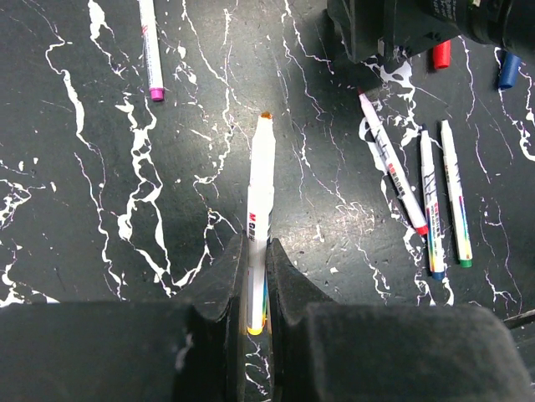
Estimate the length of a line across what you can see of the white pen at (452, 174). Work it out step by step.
Actual span ≈ 12.7 cm
Endpoints: (444, 121), (467, 267)
Span in the image = √((467 − 444)² + (267 − 121)²) = 148 px
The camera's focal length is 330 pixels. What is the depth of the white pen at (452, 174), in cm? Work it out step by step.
Depth = focal length × actual span ÷ span in the image = 330 × 12.7 ÷ 148 = 28.3 cm
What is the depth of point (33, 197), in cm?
25.6
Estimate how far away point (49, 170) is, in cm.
25.6
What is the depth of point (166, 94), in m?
0.258
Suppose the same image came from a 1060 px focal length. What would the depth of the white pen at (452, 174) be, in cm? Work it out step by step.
Depth = focal length × actual span ÷ span in the image = 1060 × 12.7 ÷ 148 = 91.0 cm
